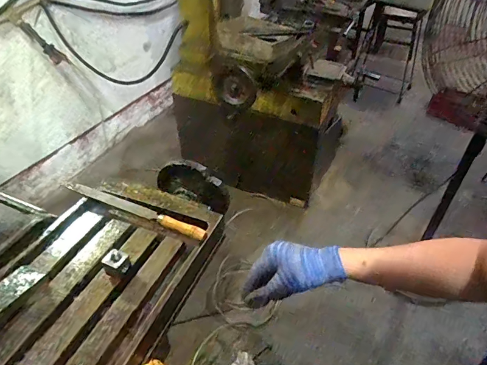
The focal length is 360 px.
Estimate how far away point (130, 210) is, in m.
0.59
